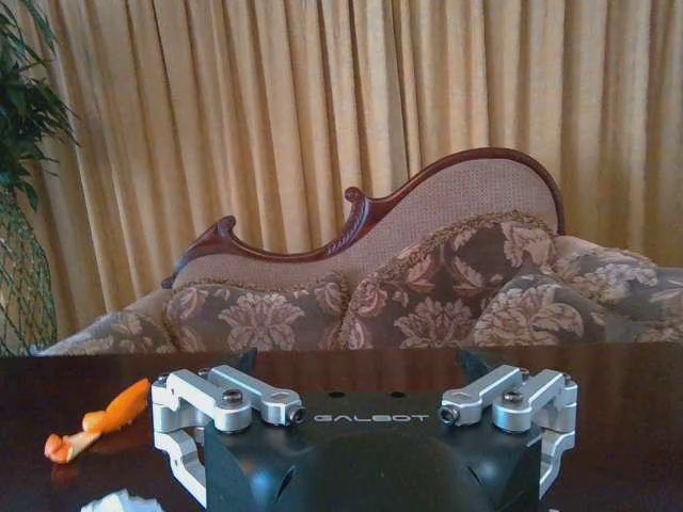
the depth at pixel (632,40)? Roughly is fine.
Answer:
Approx. 191 centimetres
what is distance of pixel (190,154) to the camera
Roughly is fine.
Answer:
Approx. 231 centimetres
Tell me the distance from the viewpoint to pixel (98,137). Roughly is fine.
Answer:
Approx. 235 centimetres
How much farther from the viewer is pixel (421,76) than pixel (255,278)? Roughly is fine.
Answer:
Approx. 34 centimetres
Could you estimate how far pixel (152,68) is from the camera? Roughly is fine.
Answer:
Approx. 223 centimetres
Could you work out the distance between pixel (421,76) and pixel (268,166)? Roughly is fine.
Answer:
Approx. 91 centimetres
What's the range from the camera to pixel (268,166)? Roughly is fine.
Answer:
Approx. 227 centimetres
